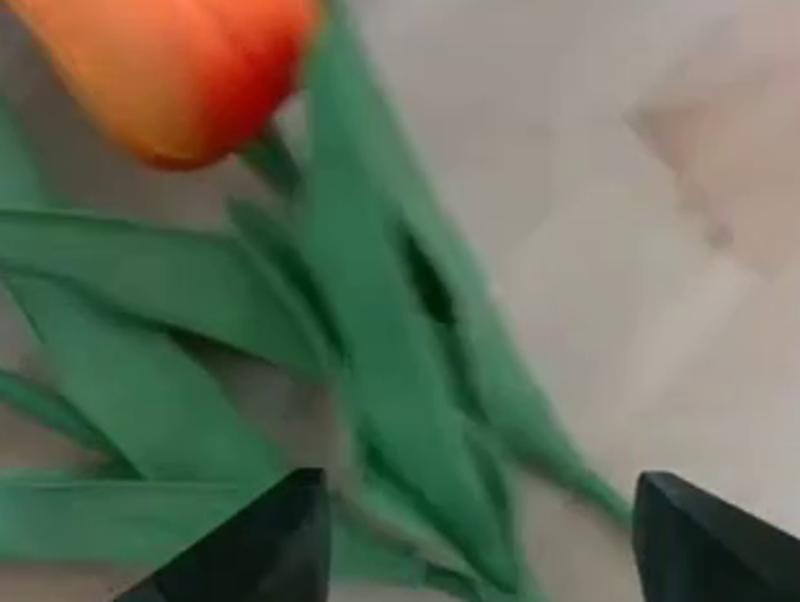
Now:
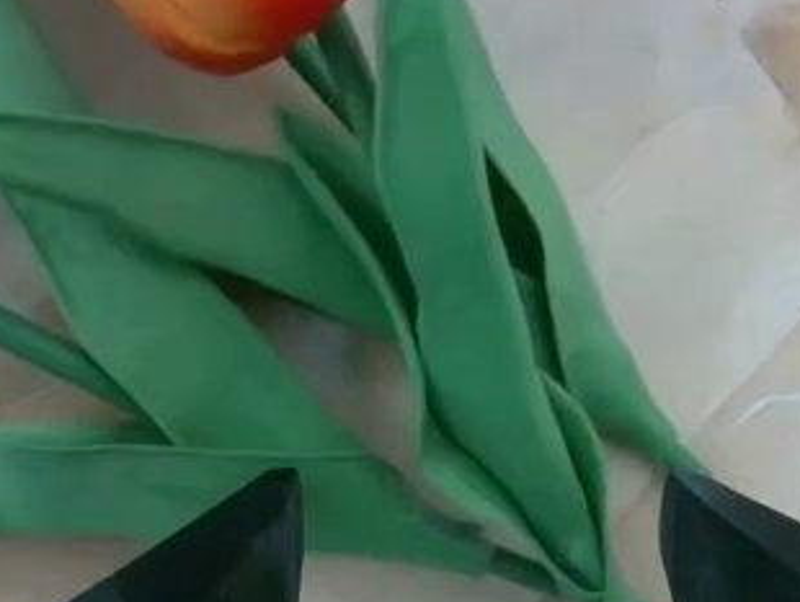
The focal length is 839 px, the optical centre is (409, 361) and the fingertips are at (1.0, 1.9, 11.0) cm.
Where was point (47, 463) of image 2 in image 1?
[43, 498]
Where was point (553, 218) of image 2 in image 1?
[467, 279]
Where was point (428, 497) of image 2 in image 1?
[369, 521]
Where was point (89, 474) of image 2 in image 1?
[76, 507]
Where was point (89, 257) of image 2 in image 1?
[73, 324]
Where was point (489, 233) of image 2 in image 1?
[403, 296]
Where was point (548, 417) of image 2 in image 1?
[462, 448]
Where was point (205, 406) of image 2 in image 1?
[171, 447]
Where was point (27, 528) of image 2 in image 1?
[25, 555]
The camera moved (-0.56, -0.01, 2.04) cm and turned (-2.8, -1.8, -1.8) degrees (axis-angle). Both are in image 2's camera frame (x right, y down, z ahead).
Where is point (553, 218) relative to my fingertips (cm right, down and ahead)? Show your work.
Match in image 1: (467, 279)
Lens distortion: small
Corrected for the turn = (467, 279) rotated by (2.8, 1.8, 1.8) degrees = (497, 239)
Parallax in x = 497 − 553 = -56 px
Pixels from centre = 497 − 409 = 88 px
Depth = (focal length × move right − pixels from centre × move ahead) ÷ parallax = (839 × (-0.56) − 88 × 2.04) ÷ (-56) = (-469.84 − 179.52) ÷ (-56) = -649.36 ÷ (-56) = 11.6 cm
Right of the camera = (x − centre x) × depth ÷ focal length = (553 − 409) × 11.6 ÷ 839 = 2.0 cm
Down from the camera = (y − centre y) × depth ÷ focal length = (218 − 361) × 11.6 ÷ 839 = -2.0 cm
From the fingertips = (right, down, depth) − fingertips = (2.0, -2.0, 11.6) − (1.0, 1.9, 11.0) = (1.0, -3.9, 0.6) cm
Would closing now pinch that exact spot? no
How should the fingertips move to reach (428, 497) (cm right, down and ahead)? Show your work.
Match in image 1: (369, 521)
Lens distortion: small
Corrected for the turn = (369, 521) rotated by (2.8, 1.8, 1.8) degrees = (391, 478)
Parallax in x = 391 − 428 = -37 px
Pixels from centre = 391 − 409 = -18 px
Depth = (focal length × move right − pixels from centre × move ahead) ÷ parallax = (839 × (-0.56) − (-18) × 2.04) ÷ (-37) = (-469.84 − (-36.72)) ÷ (-37) = -433.12 ÷ (-37) = 11.7 cm
Right of the camera = (x − centre x) × depth ÷ focal length = (428 − 409) × 11.7 ÷ 839 = 0.3 cm
Down from the camera = (y − centre y) × depth ÷ focal length = (497 − 361) × 11.7 ÷ 839 = 1.9 cm
From the fingertips = (right, down, depth) − fingertips = (0.3, 1.9, 11.7) − (1.0, 1.9, 11.0) = (-0.7, 0.0, 0.7) cm
Would closing now pinch that exact spot? maybe
